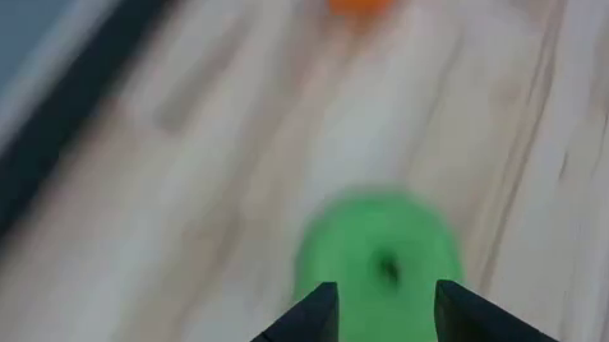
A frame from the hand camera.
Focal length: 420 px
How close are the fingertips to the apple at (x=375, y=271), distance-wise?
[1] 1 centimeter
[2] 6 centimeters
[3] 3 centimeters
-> 2
